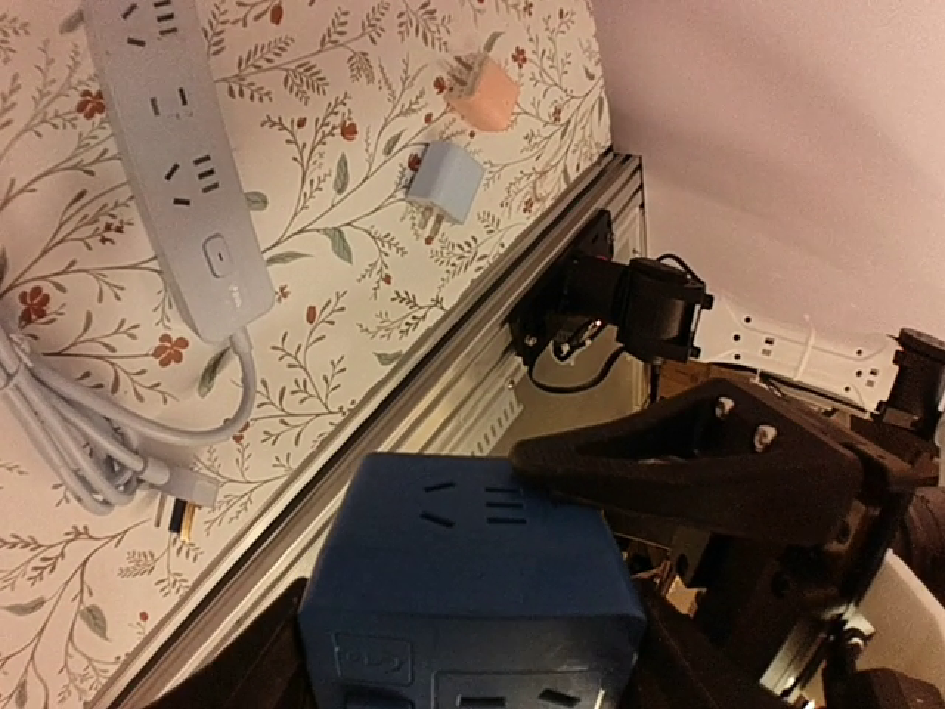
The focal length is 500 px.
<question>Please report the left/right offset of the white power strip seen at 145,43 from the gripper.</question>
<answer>left: 126 millimeters</answer>
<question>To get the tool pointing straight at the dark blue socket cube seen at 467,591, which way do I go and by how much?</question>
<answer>left: 1 millimeter; up: 18 millimeters</answer>
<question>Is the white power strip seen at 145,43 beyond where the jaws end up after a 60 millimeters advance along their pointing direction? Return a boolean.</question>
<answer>true</answer>
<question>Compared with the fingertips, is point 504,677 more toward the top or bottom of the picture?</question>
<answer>bottom</answer>
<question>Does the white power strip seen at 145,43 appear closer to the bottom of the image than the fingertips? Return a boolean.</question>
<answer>false</answer>
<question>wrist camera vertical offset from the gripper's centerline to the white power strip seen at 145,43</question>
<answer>up: 134 millimeters</answer>
